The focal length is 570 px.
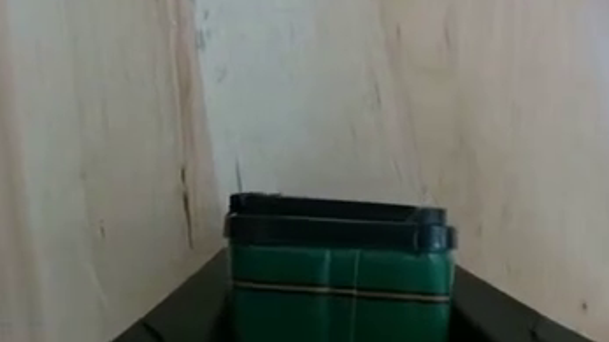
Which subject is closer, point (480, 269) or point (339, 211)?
point (339, 211)

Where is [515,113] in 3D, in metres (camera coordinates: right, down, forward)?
(0.047, -0.013, 0.131)

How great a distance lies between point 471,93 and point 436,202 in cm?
2.6

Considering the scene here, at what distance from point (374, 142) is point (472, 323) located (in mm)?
62

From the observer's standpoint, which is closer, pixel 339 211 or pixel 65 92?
pixel 339 211

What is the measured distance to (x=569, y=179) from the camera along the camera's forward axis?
0.13 metres

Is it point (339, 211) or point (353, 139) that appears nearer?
point (339, 211)

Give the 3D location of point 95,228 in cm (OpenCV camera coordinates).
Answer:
(-4.7, 1.3, 12.7)

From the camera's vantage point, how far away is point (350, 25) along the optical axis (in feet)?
0.43

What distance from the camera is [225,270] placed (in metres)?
0.09

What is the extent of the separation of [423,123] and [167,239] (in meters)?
0.06

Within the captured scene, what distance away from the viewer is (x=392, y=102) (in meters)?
0.13

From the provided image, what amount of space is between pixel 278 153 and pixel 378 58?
0.03 meters

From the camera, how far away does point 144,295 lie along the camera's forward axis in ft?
0.42

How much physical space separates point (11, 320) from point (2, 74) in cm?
5.6

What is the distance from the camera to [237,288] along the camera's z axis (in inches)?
3.02

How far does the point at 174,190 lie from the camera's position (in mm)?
128

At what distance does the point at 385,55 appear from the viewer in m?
0.13

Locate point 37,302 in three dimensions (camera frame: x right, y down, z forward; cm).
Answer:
(-6.1, 3.0, 12.6)

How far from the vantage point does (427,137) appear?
0.428 feet
